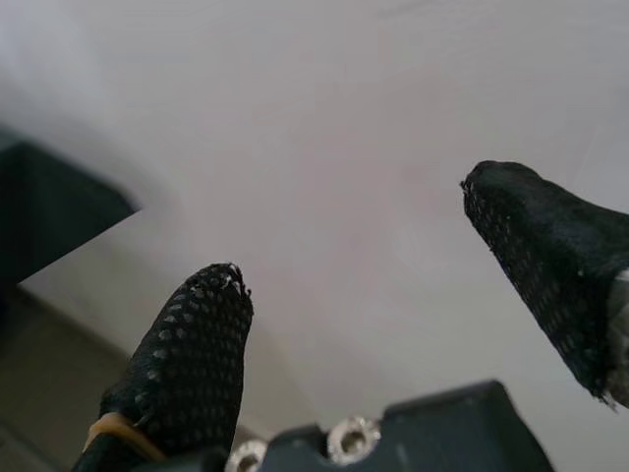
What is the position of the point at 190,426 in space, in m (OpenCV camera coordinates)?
(-0.021, 0.034, 0.068)

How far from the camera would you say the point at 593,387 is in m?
0.063

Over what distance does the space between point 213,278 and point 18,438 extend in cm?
98.2

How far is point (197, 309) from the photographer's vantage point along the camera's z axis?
80 mm

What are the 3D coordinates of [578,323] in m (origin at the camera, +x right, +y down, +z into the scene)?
(0.043, 0.015, 0.064)

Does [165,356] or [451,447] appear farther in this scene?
[165,356]

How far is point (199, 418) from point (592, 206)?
0.078 m

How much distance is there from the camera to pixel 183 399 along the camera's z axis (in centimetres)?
6.9

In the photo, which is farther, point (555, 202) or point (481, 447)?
point (555, 202)

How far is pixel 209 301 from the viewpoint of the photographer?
8.5 cm

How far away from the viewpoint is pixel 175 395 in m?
0.068

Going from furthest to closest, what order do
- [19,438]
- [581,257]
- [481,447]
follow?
[19,438] → [581,257] → [481,447]

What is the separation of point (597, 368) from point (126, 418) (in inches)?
2.91

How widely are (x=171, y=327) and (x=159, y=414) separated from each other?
0.60 inches

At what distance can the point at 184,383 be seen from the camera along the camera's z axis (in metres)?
0.070

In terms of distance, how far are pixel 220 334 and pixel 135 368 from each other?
20 millimetres

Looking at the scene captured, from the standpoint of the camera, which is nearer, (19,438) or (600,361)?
(600,361)

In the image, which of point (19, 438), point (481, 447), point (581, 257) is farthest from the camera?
point (19, 438)

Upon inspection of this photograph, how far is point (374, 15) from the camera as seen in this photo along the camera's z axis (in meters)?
0.164

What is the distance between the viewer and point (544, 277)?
0.230 feet

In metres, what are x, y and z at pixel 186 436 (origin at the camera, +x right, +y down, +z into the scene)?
(-0.022, 0.034, 0.066)

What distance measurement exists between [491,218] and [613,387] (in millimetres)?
40

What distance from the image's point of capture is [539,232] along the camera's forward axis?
0.073m
